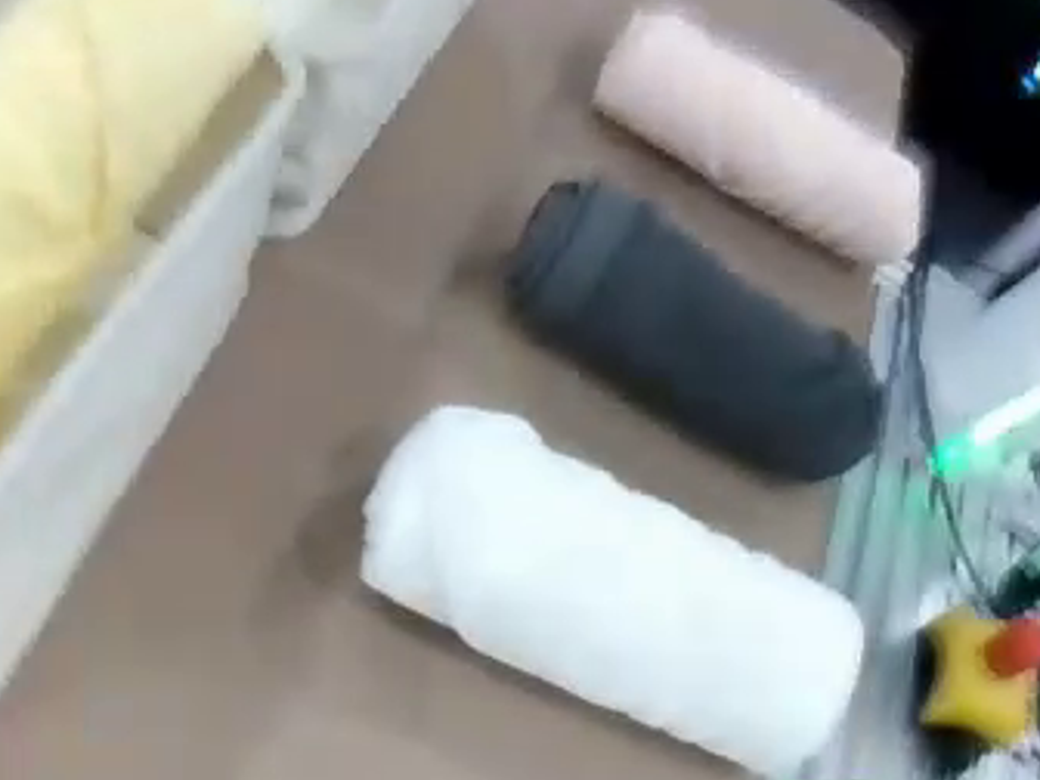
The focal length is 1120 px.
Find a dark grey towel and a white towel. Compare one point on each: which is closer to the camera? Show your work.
Dark grey towel: pixel (614, 286), depth ≈ 51.7 cm
White towel: pixel (558, 571), depth ≈ 42.4 cm
Compare the depths: 42.4 < 51.7
Answer: white towel
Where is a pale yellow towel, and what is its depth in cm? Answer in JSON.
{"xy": [97, 78], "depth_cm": 34.3}
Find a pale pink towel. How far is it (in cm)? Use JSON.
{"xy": [676, 85], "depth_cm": 61.4}
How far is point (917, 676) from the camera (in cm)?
76.0
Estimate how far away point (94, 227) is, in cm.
37.5
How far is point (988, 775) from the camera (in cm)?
74.3
